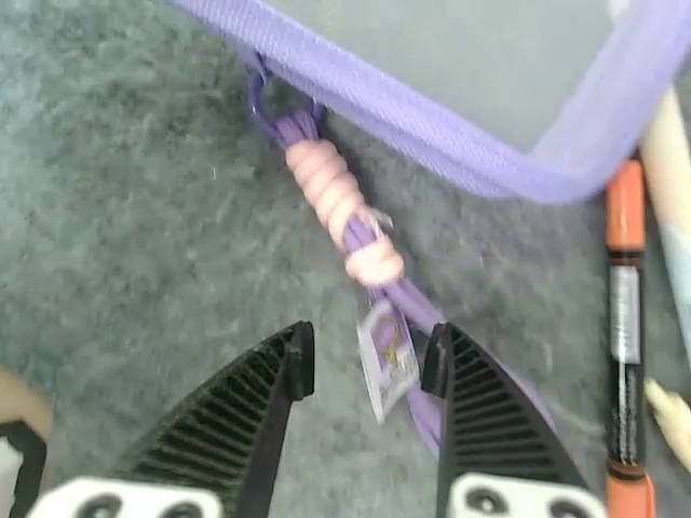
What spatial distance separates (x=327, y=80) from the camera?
114 mm

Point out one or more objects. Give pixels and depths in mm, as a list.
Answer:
- pink knots (336, 194): 145 mm
- orange marker (625, 325): 154 mm
- small tag (383, 362): 155 mm

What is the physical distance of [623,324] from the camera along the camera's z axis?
154 millimetres

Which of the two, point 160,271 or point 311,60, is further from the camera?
point 160,271

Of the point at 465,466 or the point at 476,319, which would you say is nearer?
the point at 465,466

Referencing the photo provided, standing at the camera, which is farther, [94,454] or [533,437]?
[94,454]

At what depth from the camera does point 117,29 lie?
0.155 m

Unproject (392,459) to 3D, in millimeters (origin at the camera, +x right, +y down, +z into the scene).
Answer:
(12, 67, 165)

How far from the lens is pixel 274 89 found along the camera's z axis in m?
0.156

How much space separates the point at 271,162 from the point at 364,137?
31 mm

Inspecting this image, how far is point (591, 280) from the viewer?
159 millimetres

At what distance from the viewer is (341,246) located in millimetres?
149

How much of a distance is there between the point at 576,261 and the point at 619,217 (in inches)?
0.73

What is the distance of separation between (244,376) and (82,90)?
11.3 cm

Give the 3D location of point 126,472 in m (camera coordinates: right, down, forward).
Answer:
(-0.037, 0.035, 0.080)

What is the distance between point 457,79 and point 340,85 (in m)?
0.056

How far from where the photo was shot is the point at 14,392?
170 mm

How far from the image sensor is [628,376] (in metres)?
0.154
